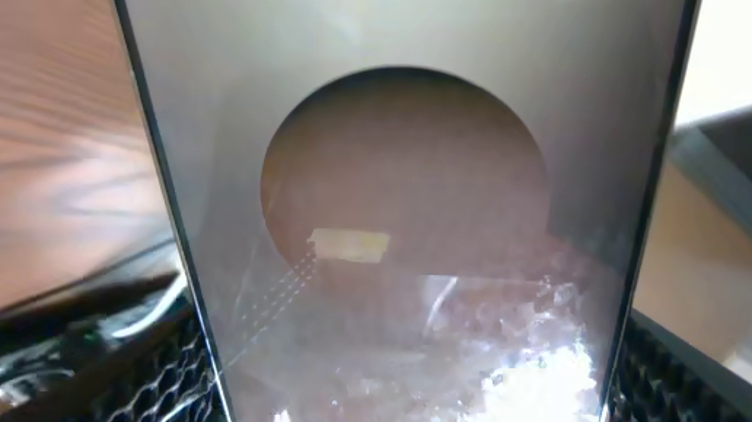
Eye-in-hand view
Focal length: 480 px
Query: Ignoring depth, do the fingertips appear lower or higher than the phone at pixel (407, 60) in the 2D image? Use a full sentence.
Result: The fingertips are lower in the 2D image.
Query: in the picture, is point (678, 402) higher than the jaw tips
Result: No.
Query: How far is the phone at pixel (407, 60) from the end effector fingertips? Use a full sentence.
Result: The Euclidean distance from the gripper fingertips to the phone at pixel (407, 60) is 5.6 cm.
